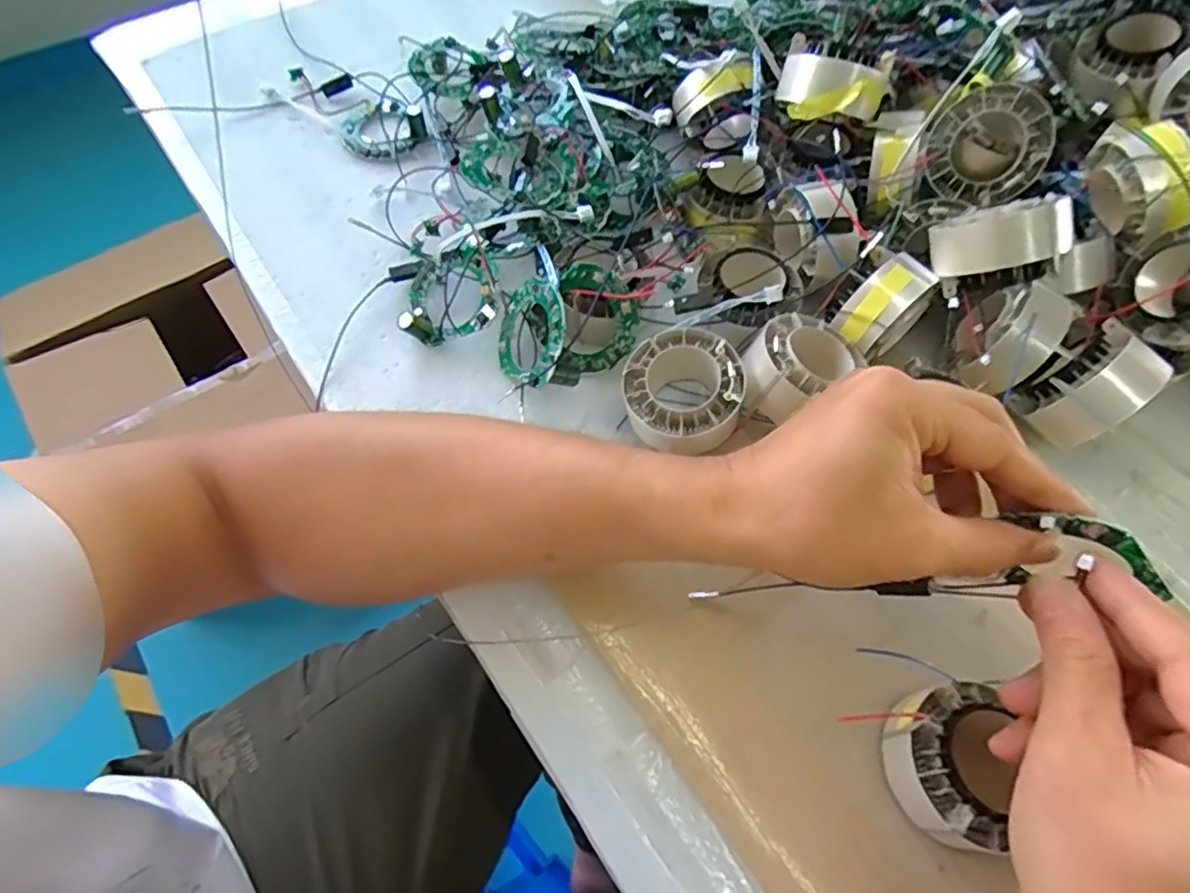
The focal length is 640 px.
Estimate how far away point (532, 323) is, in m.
0.373
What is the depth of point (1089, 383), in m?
0.339
